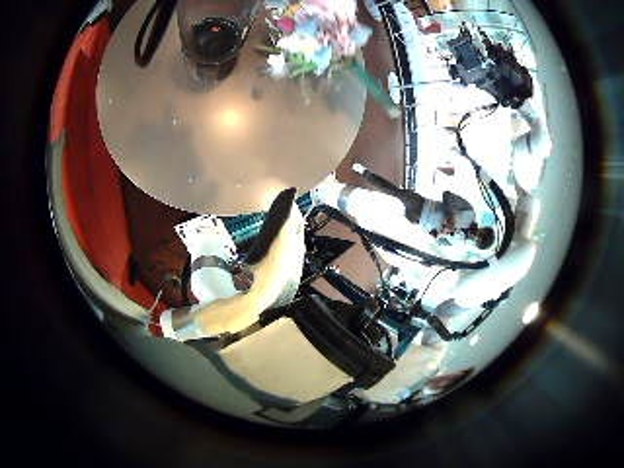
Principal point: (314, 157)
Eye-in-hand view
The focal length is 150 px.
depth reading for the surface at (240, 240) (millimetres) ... 402
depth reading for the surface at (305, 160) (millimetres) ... 438
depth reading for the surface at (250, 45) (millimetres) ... 296
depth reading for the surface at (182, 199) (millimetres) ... 244
